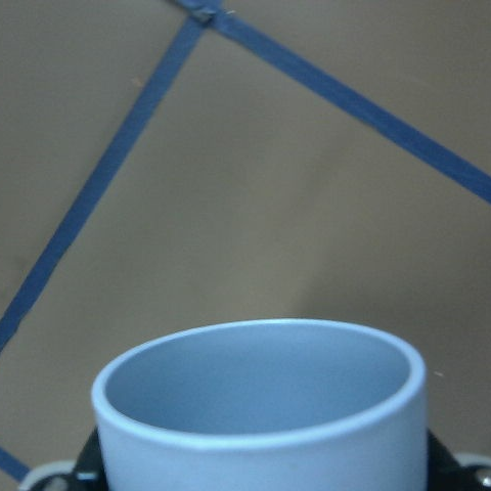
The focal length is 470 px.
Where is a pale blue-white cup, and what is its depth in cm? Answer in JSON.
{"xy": [278, 404], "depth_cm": 16.3}
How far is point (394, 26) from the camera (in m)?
0.206
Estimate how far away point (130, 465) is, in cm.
10.6
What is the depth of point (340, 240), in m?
0.216
